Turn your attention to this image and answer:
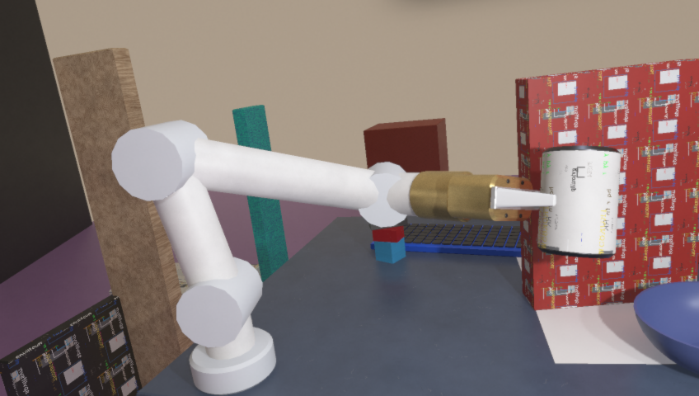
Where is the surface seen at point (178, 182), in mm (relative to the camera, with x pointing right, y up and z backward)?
(-179, 16, -505)

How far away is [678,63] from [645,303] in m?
0.285

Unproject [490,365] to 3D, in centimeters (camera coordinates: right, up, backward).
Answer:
(16.2, -19.2, -55.6)

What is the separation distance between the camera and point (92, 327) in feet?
4.668

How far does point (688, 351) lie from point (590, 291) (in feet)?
0.625

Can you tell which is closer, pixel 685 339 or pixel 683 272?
pixel 685 339

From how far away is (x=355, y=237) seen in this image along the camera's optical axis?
3.463 feet

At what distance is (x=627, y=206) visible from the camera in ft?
2.032

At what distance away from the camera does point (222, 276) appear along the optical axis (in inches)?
21.75

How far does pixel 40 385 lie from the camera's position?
1267mm

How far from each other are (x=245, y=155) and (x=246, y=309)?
0.178 m

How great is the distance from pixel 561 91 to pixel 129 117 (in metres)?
1.138

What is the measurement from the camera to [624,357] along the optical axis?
1.772 feet

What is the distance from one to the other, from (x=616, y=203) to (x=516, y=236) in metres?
0.421

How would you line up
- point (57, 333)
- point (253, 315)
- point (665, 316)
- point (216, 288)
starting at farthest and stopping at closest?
point (57, 333), point (253, 315), point (665, 316), point (216, 288)

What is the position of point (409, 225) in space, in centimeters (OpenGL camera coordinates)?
(12.8, -5.9, -104.0)

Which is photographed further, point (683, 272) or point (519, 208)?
point (683, 272)

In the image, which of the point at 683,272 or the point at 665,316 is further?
the point at 683,272

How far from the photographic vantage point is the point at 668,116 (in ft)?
1.934

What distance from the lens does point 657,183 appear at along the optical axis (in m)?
0.610

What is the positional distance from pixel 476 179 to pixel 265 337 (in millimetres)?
323

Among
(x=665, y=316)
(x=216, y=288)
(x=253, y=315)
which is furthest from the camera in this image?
(x=253, y=315)

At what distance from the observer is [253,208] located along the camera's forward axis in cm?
175.9
